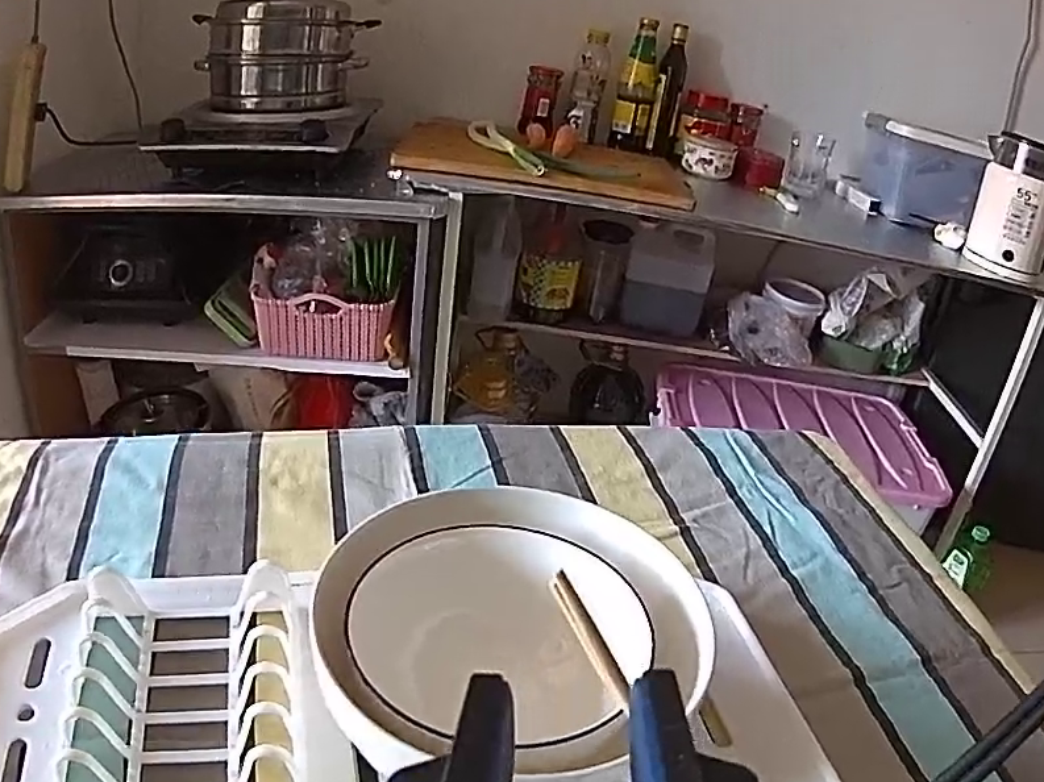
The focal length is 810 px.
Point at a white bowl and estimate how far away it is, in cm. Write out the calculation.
Location: (435, 590)
Opposite edges: (312, 631), (714, 631)
Apparent size = 714 - 312 = 402 px
Real size ≈ 15.1 cm
Distance = focal length * real size / apparent size = 810 * 15.1 / 402 = 30.4 cm
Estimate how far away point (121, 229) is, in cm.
113.3
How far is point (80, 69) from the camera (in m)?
1.092
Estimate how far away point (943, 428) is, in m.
1.523
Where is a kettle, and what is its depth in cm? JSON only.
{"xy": [1027, 179], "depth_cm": 108.1}
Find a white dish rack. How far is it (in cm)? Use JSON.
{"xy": [150, 737], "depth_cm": 30.4}
